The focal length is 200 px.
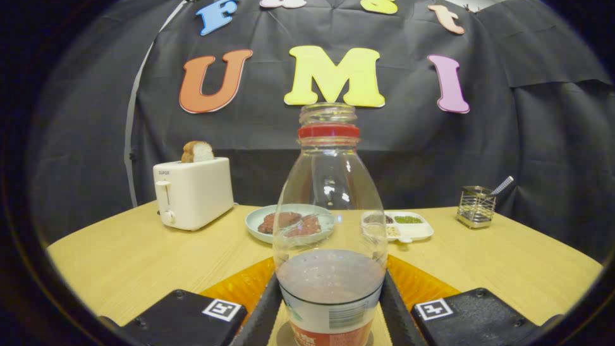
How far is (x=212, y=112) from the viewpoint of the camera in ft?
2.260

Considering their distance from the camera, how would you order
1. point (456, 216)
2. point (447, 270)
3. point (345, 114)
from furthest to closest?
point (456, 216)
point (447, 270)
point (345, 114)

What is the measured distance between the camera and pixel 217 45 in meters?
0.664

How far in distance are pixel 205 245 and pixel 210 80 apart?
70.9cm

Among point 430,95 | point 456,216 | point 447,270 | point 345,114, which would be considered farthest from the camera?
point 430,95

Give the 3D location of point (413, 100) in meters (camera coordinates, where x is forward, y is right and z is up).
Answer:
(0.626, 0.378, 0.305)

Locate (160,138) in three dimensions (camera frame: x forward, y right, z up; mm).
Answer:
(699, -650, 166)

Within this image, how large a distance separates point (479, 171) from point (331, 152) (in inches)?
33.55

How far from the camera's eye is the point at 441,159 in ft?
2.078

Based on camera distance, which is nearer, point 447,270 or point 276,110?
point 447,270

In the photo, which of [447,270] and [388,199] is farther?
[388,199]

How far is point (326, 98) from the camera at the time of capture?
66.2cm

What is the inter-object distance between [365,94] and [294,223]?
687mm

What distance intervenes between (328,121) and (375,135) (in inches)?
24.23

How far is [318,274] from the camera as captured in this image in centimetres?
8.3

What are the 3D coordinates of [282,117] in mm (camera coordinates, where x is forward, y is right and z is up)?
(678, -88, 217)

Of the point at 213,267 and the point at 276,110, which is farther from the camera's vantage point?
the point at 276,110

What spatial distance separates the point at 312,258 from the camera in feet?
0.278

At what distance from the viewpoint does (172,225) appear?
38.8cm

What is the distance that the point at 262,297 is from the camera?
0.087 metres

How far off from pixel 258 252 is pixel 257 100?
0.582 metres

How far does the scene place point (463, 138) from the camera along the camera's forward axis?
23.97 inches

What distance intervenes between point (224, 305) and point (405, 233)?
1.299ft
